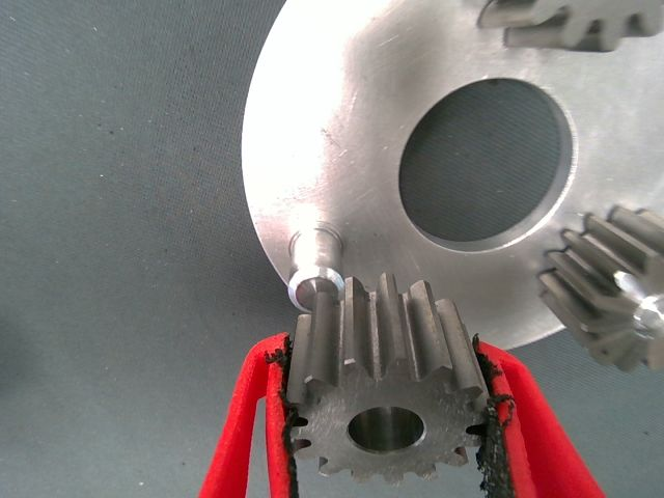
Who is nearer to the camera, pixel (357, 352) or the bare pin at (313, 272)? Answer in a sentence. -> The closer one is pixel (357, 352).
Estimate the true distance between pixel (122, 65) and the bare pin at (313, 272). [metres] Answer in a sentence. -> My estimate is 0.074 meters.
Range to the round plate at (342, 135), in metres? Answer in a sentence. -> I'd estimate 0.109 meters.
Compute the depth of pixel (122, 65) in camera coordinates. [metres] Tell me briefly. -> About 0.105 meters from the camera.
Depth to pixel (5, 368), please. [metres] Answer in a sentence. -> It's about 0.150 meters away.
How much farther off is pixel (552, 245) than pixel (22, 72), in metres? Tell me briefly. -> Roughly 0.025 meters farther from the camera.
